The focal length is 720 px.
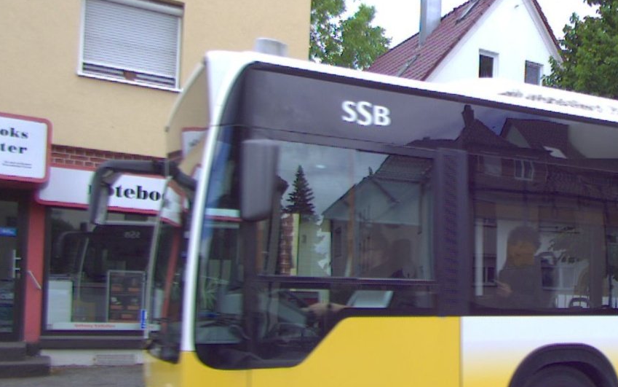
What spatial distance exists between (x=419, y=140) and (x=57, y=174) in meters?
8.20

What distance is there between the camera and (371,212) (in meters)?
4.45

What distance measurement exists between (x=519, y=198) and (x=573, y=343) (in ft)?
3.70

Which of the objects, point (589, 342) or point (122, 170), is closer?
point (589, 342)

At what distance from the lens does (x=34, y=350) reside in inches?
458

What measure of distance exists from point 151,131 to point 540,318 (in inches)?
339

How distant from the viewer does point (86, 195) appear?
39.1 ft

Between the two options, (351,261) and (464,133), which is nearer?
(351,261)

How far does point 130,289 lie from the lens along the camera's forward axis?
1297 centimetres

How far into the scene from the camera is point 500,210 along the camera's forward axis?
510 centimetres

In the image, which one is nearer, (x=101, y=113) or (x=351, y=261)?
(x=351, y=261)

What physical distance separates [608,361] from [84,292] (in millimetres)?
12228

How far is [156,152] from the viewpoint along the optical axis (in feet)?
40.5

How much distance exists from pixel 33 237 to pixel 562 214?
8017 millimetres

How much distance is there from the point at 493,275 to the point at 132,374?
24.9 feet

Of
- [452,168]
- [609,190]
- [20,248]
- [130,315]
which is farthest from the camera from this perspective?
[130,315]

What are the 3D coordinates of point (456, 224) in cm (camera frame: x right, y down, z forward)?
(104, 20, 501)

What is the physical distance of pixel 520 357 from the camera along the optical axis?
4.83 m

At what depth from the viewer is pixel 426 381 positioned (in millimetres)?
4595

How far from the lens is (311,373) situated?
14.7 feet

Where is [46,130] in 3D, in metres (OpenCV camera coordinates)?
(-3.63, -0.81, 11.54)

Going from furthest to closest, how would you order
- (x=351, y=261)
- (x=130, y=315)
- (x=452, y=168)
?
(x=130, y=315)
(x=452, y=168)
(x=351, y=261)

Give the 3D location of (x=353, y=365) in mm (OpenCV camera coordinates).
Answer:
(282, 1061, 4611)
